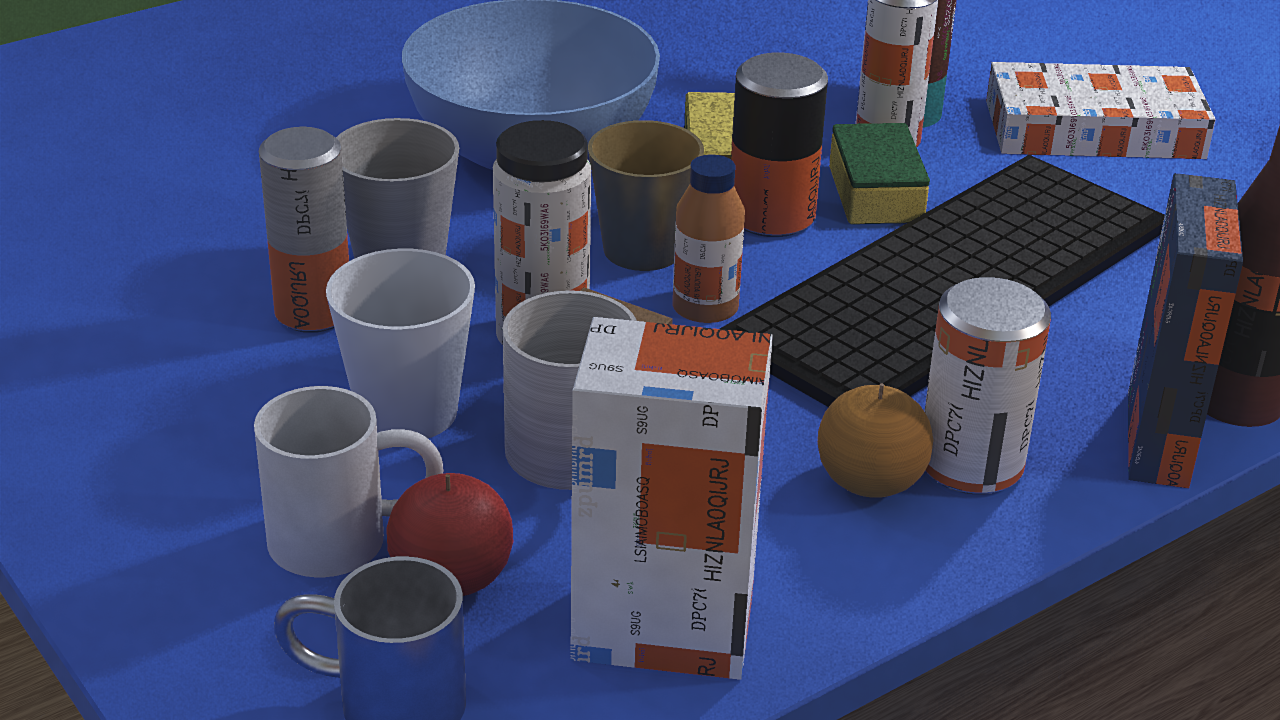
How far away from the viewer does the can located at (x=778, y=141) sit? In m, please. From the viewpoint of this photo, the can located at (x=778, y=141) is 1.41 metres away.
How far away from the viewer does the mug located at (x=326, y=490) sit? In m, please. From the viewpoint of this photo, the mug located at (x=326, y=490) is 1.10 metres away.
How far away from the viewer does the jar located at (x=540, y=213) sit? In m, please. From the viewpoint of this photo, the jar located at (x=540, y=213) is 1.25 metres away.
How far away from the viewer does the surface at (x=497, y=93) sit? In m, please. From the viewpoint of this photo, the surface at (x=497, y=93) is 1.59 metres away.
How far away from the viewer does the surface at (x=1094, y=157) sit? In m, please. From the viewpoint of this photo, the surface at (x=1094, y=157) is 1.57 metres away.
How far away from the viewer does the surface at (x=73, y=117) sit? In m, please. From the viewpoint of this photo, the surface at (x=73, y=117) is 1.58 metres away.
The surface at (x=971, y=339): less than 0.5 metres from camera? True or false? False.
What's the depth to the surface at (x=330, y=164)? In m, please. The surface at (x=330, y=164) lies at roughly 1.27 metres from the camera.
